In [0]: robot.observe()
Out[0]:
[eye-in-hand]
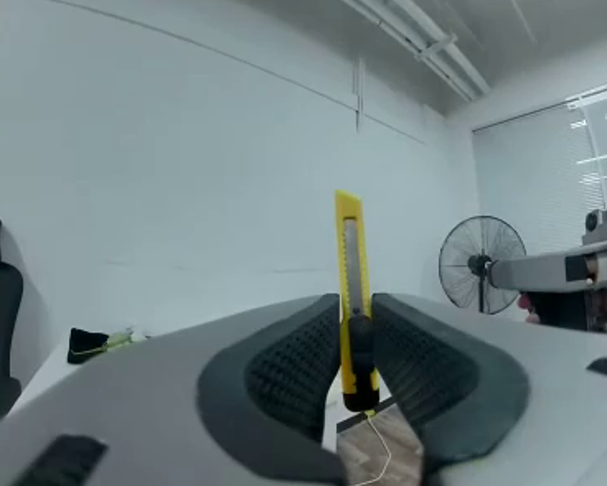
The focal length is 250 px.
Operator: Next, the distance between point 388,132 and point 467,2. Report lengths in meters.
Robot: Approximately 1.91 m.
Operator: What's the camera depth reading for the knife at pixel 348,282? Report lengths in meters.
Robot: It's roughly 0.12 m from the lens.
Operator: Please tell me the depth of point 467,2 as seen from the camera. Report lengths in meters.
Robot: The depth is 1.43 m.
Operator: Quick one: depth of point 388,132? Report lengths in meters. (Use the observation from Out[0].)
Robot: It's about 1.78 m away.
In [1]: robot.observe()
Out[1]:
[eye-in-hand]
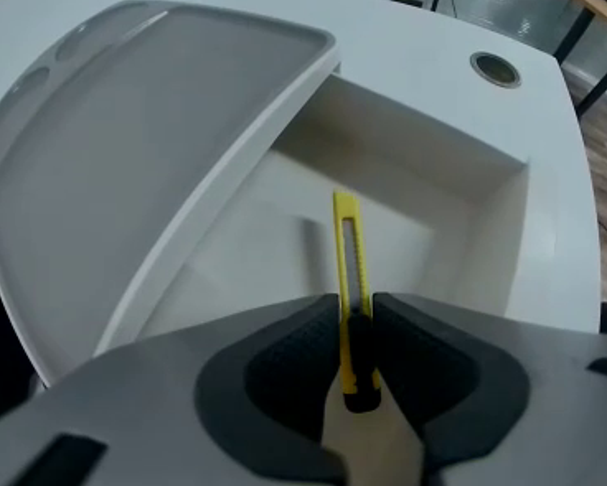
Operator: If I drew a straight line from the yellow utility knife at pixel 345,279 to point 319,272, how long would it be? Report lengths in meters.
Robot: 0.04 m or so.
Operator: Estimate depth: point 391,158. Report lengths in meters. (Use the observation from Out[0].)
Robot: It's about 1.79 m away.
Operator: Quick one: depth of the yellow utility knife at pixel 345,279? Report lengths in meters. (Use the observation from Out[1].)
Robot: 0.12 m, roughly.
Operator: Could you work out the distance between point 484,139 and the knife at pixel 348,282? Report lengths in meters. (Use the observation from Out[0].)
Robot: They're about 2.65 m apart.
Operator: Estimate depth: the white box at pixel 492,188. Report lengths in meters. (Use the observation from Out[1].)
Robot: 0.12 m or so.
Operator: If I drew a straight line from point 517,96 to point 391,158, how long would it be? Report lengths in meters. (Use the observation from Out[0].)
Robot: The distance is about 1.50 m.
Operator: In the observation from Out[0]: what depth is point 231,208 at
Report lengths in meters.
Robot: Roughly 1.23 m.
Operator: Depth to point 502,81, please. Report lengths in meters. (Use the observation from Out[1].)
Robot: Roughly 0.18 m from the viewpoint.
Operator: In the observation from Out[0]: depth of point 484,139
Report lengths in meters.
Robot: Point 484,139 sits about 1.87 m away.
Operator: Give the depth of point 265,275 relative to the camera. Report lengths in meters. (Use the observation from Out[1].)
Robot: It's 0.16 m away.
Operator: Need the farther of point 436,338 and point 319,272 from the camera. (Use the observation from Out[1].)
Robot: Point 319,272, by depth.
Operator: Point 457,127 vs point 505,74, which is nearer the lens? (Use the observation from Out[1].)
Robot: The nearer one is point 457,127.
